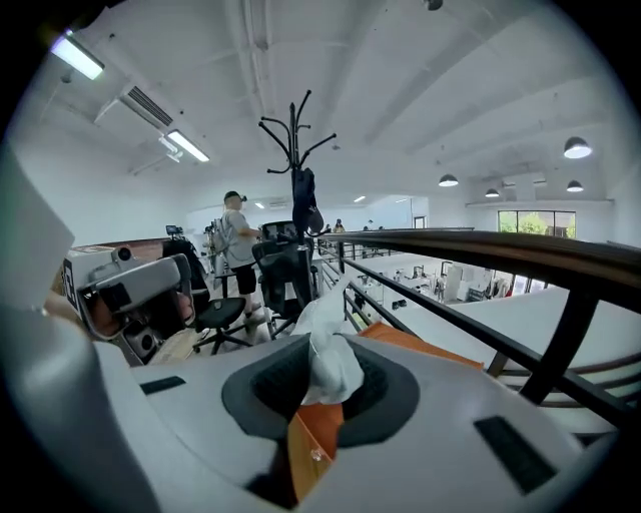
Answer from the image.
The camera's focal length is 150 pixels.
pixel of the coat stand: (x=293, y=150)
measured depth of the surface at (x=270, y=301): 1.36m.
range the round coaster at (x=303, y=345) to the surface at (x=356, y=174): Not found.
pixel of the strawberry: Strawberry not visible.
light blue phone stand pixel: Can't see any light blue phone stand.
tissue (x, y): (x=328, y=349)
